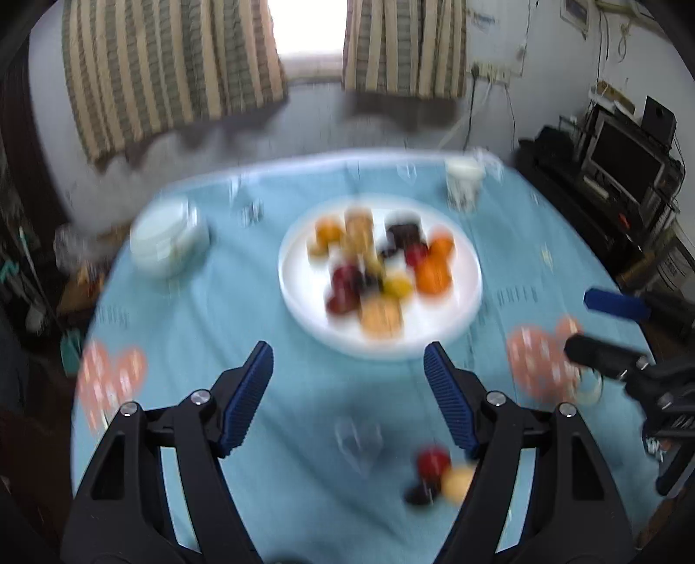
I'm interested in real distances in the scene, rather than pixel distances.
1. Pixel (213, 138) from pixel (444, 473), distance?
about 44.6 inches
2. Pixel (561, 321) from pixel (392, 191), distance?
about 14.2 inches
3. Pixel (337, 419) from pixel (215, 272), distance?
about 10.2 inches
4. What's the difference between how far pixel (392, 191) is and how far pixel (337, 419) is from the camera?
about 9.5 inches
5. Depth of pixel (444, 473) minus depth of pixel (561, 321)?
about -4.2 inches
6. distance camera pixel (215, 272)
about 13.7 inches
